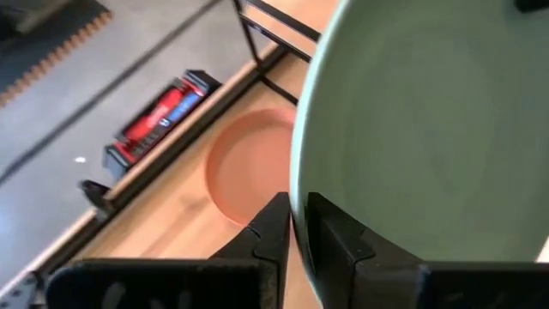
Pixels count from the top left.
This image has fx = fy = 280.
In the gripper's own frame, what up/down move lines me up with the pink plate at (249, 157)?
0.092 m down.

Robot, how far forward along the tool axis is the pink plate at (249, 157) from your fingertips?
0.307 m.

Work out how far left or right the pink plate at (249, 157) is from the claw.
0.053 m to the left.

